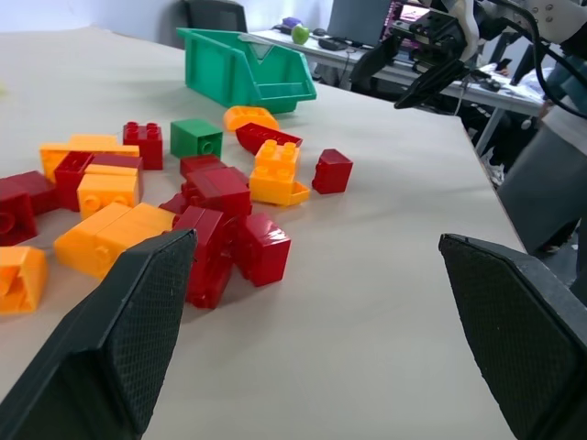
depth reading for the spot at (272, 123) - 42 cm.
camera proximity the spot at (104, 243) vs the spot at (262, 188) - The spot at (104, 243).
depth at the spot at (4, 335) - 15 cm.
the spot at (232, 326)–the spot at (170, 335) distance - 10 cm.
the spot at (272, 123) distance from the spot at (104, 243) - 28 cm.
